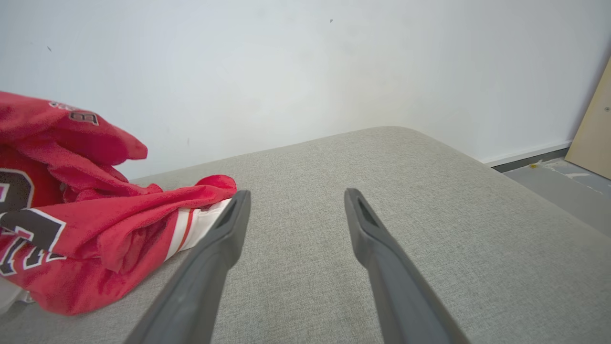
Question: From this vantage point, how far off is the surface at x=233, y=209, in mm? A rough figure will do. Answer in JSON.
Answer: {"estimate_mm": 94}

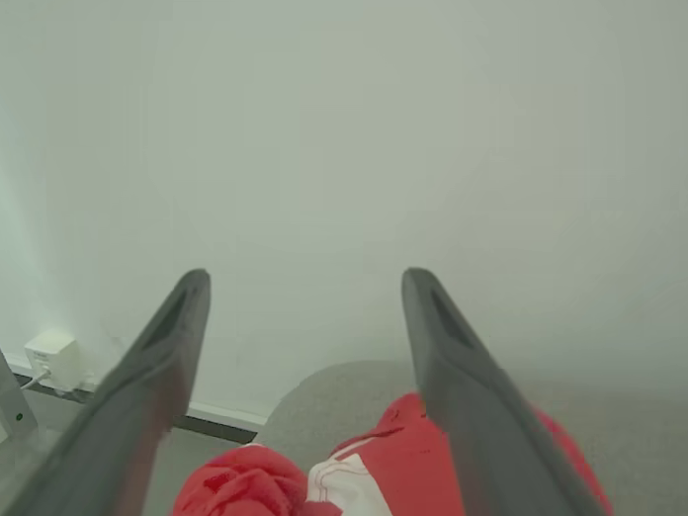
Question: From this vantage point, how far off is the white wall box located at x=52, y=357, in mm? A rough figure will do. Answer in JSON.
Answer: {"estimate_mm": 798}

